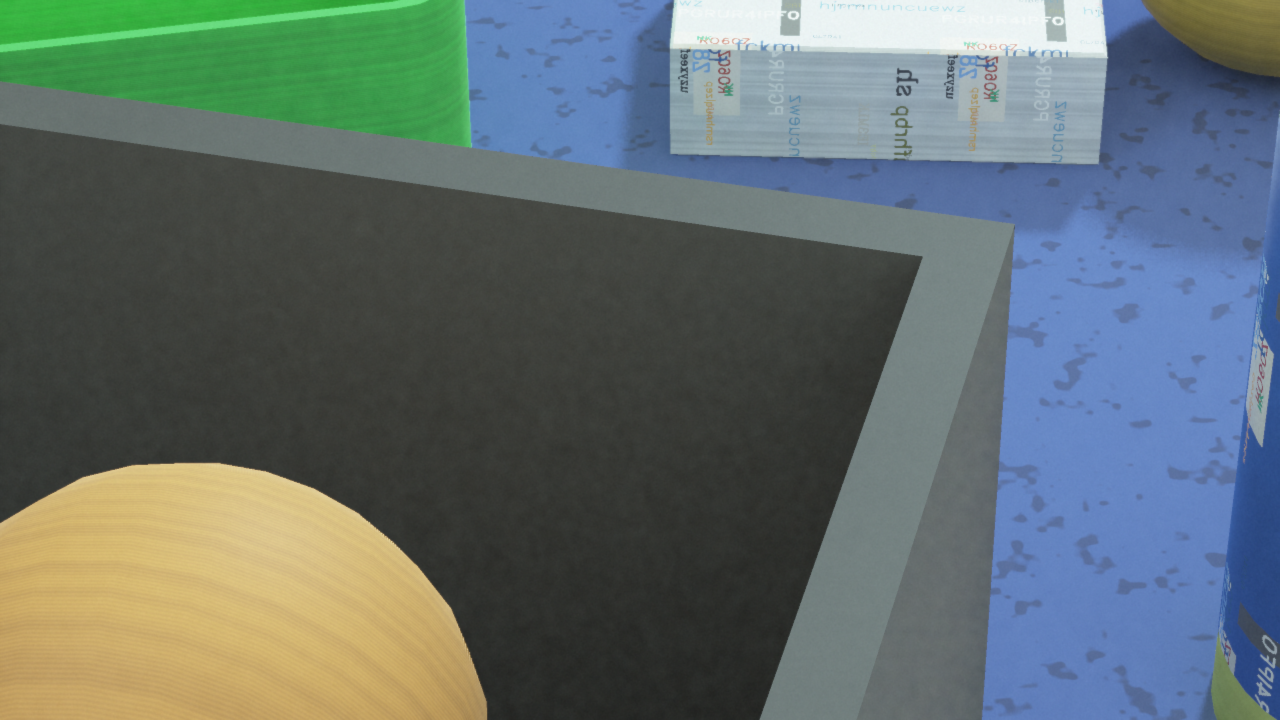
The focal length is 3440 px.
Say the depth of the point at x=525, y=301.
53.8 centimeters.

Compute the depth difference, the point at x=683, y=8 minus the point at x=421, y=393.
19.3 centimeters behind.

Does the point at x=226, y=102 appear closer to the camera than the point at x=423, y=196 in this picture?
nope

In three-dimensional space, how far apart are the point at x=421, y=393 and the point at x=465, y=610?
Best guess: 4.5 centimeters.

